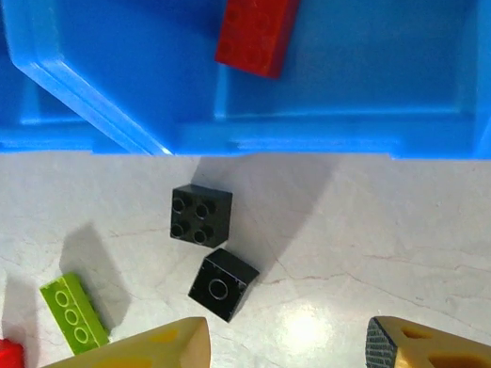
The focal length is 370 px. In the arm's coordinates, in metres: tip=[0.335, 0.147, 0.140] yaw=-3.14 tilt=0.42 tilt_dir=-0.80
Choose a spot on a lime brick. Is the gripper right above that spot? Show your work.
Lime brick: pixel (69, 304)
Where the gripper would land: (353, 225)
Error right in the picture ≈ -0.217 m
Error up in the picture ≈ -0.076 m
Picture right, in the arm's axes = (cos(yaw), sin(yaw)) = (cos(-3.14), sin(-3.14)) = (-1.000, -0.002)
Picture up, in the arm's axes = (-sin(yaw), cos(yaw)) = (0.002, -1.000)
Move = error right * picture right + error up * picture up = -0.217 * (-1.000, -0.002) + (-0.076) * (0.002, -1.000) = (0.217, 0.076) m
New position = tip + move = (0.335, 0.147) + (0.217, 0.076) = (0.552, 0.223) m
Length of the move = sqrt(0.217^2 + 0.076^2) = 0.230 m
Lined up (within 0.02 m)? 0.230 >= 0.02, so no
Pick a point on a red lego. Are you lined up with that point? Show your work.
Red lego: pixel (263, 1)
Where the gripper would land: (353, 225)
Error right in the picture ≈ -0.043 m
Error up in the picture ≈ 0.118 m
Picture right, in the arm's axes = (cos(yaw), sin(yaw)) = (cos(-3.14), sin(-3.14)) = (-1.000, -0.002)
Picture up, in the arm's axes = (-sin(yaw), cos(yaw)) = (0.002, -1.000)
Move = error right * picture right + error up * picture up = -0.043 * (-1.000, -0.002) + 0.118 * (0.002, -1.000) = (0.043, -0.118) m
New position = tip + move = (0.335, 0.147) + (0.043, -0.118) = (0.378, 0.029) m
Length of the move = sqrt(0.043^2 + (-0.118)^2) = 0.126 m
Lined up (within 0.02 m)? 0.126 >= 0.02, so no
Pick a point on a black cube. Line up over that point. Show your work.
Black cube: pixel (224, 277)
Where the gripper would land: (353, 225)
Error right in the picture ≈ -0.074 m
Error up in the picture ≈ -0.032 m
Picture right, in the arm's axes = (cos(yaw), sin(yaw)) = (cos(-3.14), sin(-3.14)) = (-1.000, -0.002)
Picture up, in the arm's axes = (-sin(yaw), cos(yaw)) = (0.002, -1.000)
Move = error right * picture right + error up * picture up = -0.074 * (-1.000, -0.002) + (-0.032) * (0.002, -1.000) = (0.074, 0.032) m
New position = tip + move = (0.335, 0.147) + (0.074, 0.032) = (0.409, 0.179) m
Length of the move = sqrt(0.074^2 + 0.032^2) = 0.081 m
Lined up to begin with (within 0.02 m)? 0.081 >= 0.02, so no
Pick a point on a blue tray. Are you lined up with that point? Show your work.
Blue tray: pixel (412, 64)
Where the gripper would land: (353, 225)
Error right in the picture ≈ 0.028 m
Error up in the picture ≈ 0.086 m
Picture right, in the arm's axes = (cos(yaw), sin(yaw)) = (cos(-3.14), sin(-3.14)) = (-1.000, -0.002)
Picture up, in the arm's axes = (-sin(yaw), cos(yaw)) = (0.002, -1.000)
Move = error right * picture right + error up * picture up = 0.028 * (-1.000, -0.002) + 0.086 * (0.002, -1.000) = (-0.028, -0.086) m
New position = tip + move = (0.335, 0.147) + (-0.028, -0.086) = (0.307, 0.061) m
Length of the move = sqrt((-0.028)^2 + (-0.086)^2) = 0.090 m
Lined up (within 0.02 m)? 0.090 >= 0.02, so no
